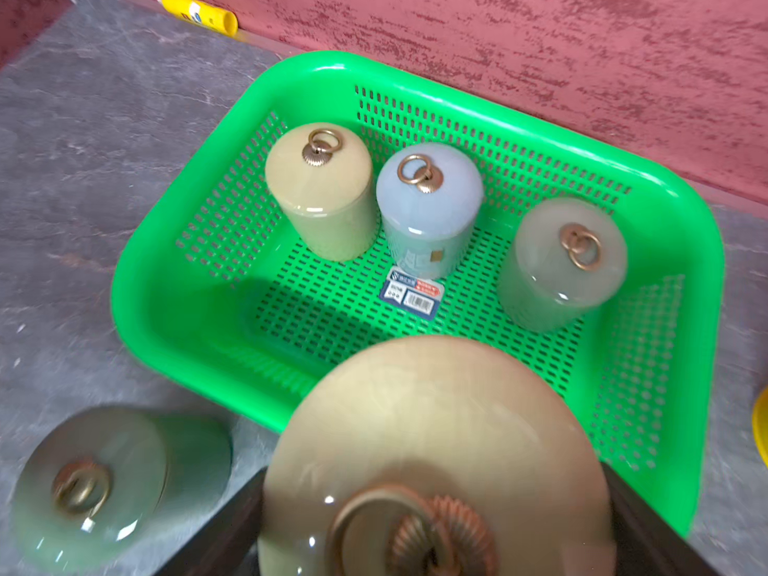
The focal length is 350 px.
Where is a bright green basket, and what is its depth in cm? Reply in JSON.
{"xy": [150, 304], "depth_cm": 22.8}
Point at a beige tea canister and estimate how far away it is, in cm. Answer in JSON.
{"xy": [438, 424], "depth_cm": 7.7}
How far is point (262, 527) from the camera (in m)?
0.08
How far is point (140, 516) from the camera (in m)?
0.19
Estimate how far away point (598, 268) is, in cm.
23.7
